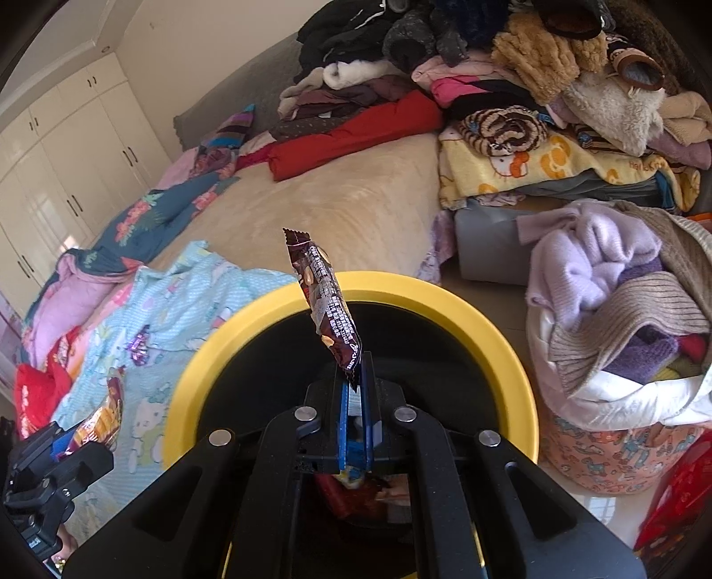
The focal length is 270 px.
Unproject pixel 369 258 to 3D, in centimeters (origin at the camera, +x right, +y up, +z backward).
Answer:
(2.4, 5.4, -43.6)

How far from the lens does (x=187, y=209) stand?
89.7cm

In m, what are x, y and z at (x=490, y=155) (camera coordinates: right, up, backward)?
(0.310, 0.312, -0.508)

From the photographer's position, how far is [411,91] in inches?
23.27

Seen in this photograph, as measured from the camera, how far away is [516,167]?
499 mm

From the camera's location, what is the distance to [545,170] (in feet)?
1.51

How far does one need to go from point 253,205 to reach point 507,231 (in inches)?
25.44

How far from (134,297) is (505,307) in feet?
3.22

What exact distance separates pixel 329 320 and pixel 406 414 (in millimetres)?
51

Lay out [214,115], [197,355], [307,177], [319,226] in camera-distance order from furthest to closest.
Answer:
1. [214,115]
2. [307,177]
3. [319,226]
4. [197,355]

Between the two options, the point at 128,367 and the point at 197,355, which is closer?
the point at 197,355

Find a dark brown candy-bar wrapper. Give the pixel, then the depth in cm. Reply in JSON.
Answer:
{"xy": [323, 294], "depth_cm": 11.7}

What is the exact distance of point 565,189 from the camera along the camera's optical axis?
0.46 meters

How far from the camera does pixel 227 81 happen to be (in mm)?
1244

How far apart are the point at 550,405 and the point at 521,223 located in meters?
0.43

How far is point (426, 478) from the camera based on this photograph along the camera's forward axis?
0.174ft

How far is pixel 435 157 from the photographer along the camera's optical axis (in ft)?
2.09

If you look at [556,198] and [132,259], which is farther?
[132,259]
